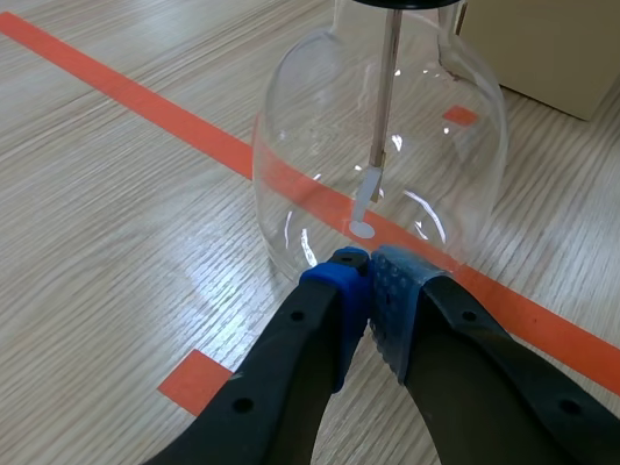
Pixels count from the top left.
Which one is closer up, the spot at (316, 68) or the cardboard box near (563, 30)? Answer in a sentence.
The nearer one is the spot at (316, 68).
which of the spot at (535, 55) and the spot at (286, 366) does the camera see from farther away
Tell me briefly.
The spot at (535, 55), by depth.
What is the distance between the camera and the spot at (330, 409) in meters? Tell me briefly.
0.161 meters or so.
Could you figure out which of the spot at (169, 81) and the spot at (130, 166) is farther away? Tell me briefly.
The spot at (169, 81).
